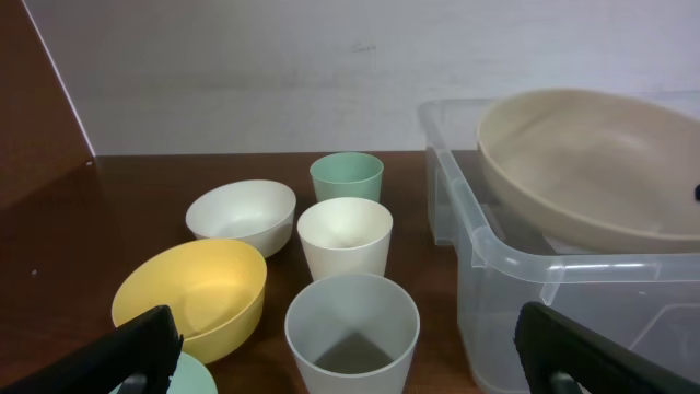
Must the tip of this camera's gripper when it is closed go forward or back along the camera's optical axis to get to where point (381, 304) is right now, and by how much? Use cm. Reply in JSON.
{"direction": "forward", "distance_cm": 14.5}

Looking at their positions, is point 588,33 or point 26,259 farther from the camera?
point 588,33

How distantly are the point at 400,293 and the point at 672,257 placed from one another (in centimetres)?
13.6

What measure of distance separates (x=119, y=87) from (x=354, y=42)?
41.7cm

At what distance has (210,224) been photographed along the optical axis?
0.41 m

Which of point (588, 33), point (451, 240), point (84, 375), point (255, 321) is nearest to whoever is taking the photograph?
point (84, 375)

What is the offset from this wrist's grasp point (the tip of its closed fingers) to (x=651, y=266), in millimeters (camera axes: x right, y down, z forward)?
(136, -3, 64)

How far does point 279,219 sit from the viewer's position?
43.1 cm

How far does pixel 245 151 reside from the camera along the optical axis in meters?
0.65

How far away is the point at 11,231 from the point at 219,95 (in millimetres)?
344

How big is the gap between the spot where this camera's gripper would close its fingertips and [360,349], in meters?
0.18

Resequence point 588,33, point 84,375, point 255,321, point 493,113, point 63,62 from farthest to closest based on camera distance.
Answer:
point 63,62 → point 588,33 → point 493,113 → point 255,321 → point 84,375

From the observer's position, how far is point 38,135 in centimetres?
57.9

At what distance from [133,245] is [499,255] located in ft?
1.37

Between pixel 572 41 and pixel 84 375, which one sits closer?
pixel 84 375

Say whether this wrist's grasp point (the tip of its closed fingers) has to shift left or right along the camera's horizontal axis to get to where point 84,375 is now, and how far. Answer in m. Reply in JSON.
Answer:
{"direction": "left", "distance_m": 0.047}

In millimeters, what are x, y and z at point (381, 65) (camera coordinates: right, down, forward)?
(46, -211, 563)

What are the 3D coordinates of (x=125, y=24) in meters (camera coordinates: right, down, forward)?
(-0.364, -0.278, 0.564)

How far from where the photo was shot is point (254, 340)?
29.5 centimetres

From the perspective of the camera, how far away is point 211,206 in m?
0.42

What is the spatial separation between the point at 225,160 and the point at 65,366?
1.961 ft

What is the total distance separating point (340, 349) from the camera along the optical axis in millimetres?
260

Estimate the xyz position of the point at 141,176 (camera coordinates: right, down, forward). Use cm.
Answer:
(-35.1, -3.5, 58.9)

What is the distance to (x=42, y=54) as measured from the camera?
0.58m

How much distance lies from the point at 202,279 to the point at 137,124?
446 mm

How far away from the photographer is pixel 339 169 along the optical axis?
0.41 m

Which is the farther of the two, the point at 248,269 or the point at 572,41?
the point at 572,41
